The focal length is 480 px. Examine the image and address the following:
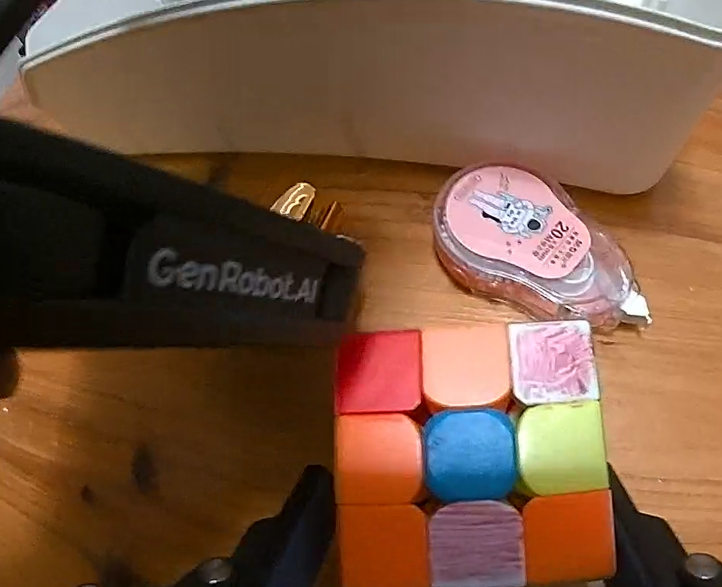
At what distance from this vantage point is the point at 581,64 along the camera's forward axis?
108 mm

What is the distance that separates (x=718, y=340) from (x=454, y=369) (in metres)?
0.107

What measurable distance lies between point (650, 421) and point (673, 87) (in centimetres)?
10.0

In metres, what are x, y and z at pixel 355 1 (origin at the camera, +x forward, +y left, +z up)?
(0.112, 0.005, 0.078)

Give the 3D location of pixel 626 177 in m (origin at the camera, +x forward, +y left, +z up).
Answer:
(0.143, -0.088, 0.042)

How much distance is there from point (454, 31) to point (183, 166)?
14.7 centimetres

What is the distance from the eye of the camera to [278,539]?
83mm

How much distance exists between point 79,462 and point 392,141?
0.174 meters

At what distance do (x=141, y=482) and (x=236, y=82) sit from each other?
0.144 metres

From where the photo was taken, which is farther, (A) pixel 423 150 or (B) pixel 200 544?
(A) pixel 423 150

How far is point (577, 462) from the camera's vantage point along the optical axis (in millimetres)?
78

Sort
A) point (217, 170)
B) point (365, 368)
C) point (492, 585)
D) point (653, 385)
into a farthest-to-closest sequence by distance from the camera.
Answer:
point (217, 170), point (653, 385), point (365, 368), point (492, 585)

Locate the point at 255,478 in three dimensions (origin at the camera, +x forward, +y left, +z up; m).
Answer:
(0.145, 0.036, -0.058)

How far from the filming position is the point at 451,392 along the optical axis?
9.0 centimetres

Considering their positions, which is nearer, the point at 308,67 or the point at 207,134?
the point at 308,67

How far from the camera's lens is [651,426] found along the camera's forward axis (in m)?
0.123

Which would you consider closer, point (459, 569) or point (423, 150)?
point (459, 569)

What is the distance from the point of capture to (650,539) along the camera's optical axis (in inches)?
2.72

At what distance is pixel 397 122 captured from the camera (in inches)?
6.18

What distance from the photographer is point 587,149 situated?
0.138m

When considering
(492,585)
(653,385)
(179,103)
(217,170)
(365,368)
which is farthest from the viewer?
(217,170)

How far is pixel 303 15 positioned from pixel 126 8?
0.198m

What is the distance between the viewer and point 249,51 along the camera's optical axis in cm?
14.0
